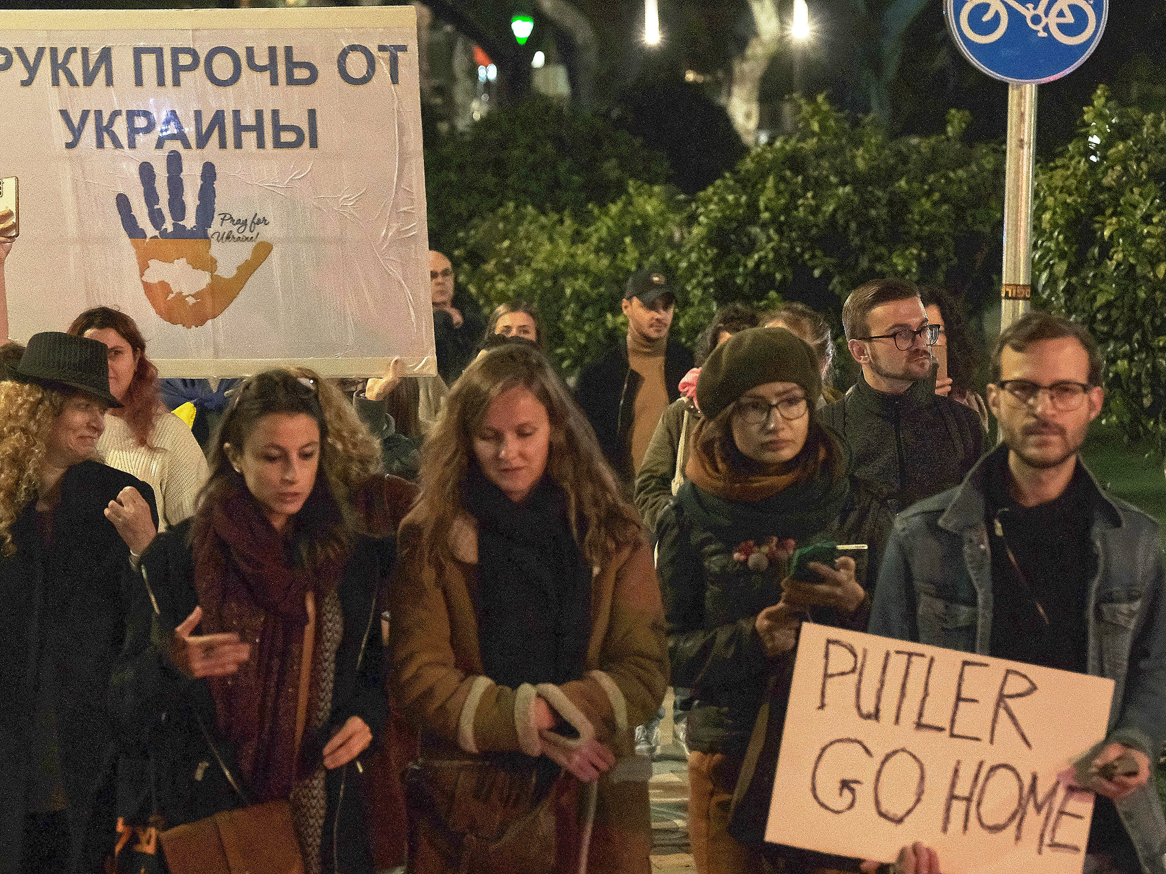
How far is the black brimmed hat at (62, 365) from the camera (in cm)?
940.0
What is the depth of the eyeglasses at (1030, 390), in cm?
770.0
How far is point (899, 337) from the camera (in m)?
11.38
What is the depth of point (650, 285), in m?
17.08
